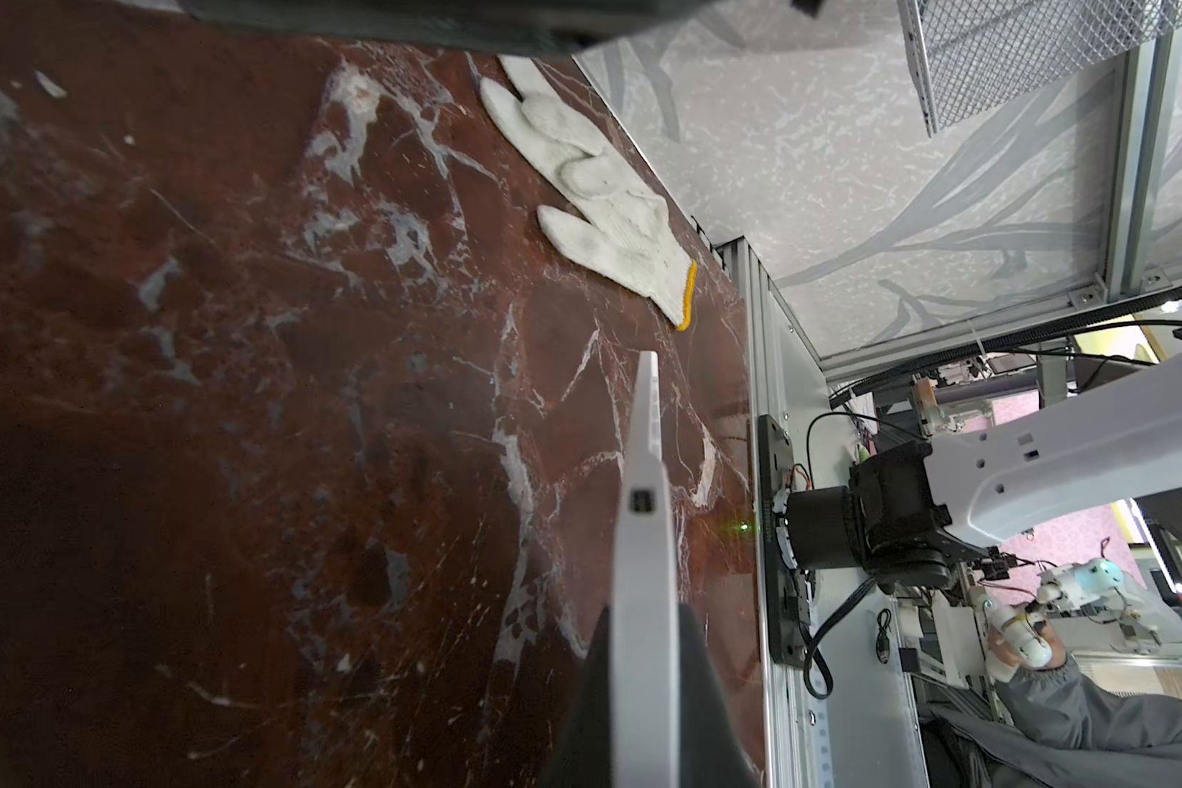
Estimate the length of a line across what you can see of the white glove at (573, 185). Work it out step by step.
True size: about 20.5 cm
Edges: (481, 87), (690, 308)
Size in pixels = sqrt((690 - 481)^2 + (308 - 87)^2) = 304 px
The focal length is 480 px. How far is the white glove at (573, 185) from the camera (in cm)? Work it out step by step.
Depth = focal length * true size / size in pixels = 480 * 20.5 / 304 = 32.4 cm
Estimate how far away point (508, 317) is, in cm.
22.9
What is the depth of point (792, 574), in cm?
41.8
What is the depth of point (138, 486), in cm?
11.5
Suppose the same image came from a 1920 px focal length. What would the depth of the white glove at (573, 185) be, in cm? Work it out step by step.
Depth = focal length * true size / size in pixels = 1920 * 20.5 / 304 = 129.5 cm
